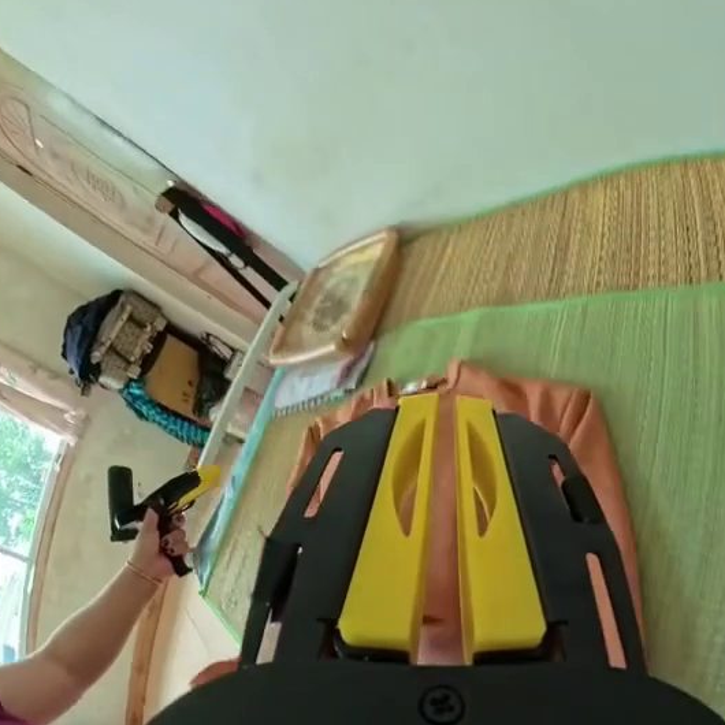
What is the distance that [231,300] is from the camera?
194.3cm

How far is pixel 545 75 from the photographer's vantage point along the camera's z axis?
45.3 centimetres

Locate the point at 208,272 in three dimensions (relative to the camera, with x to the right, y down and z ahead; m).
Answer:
(-0.711, -0.412, 1.713)

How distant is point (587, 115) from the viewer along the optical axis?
1.558 feet

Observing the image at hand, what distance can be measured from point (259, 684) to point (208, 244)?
1.306m

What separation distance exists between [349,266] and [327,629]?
0.951 metres

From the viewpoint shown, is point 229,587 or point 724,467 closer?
point 724,467

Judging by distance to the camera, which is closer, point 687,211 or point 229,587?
point 687,211

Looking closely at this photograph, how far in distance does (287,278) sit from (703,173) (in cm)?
112.8

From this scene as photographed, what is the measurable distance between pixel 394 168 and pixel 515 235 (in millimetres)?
294

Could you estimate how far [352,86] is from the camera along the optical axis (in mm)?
610

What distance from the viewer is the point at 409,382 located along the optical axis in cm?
64.6

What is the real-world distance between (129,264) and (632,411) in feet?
6.969

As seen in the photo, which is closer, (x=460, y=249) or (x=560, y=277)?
(x=560, y=277)

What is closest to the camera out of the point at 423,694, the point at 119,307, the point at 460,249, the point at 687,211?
the point at 423,694

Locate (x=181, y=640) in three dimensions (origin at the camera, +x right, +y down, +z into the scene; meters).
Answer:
(-1.329, 1.783, 2.064)

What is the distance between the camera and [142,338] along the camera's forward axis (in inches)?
79.00

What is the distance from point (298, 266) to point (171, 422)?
158.7 centimetres

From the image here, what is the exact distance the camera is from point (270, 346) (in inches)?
42.87

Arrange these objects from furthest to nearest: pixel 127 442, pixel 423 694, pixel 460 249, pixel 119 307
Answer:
pixel 127 442
pixel 119 307
pixel 460 249
pixel 423 694

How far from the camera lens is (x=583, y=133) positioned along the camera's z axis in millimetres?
506

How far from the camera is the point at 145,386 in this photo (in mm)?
2101

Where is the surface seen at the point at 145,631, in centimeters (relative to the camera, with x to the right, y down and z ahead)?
(-182.4, 197.9, 235.2)
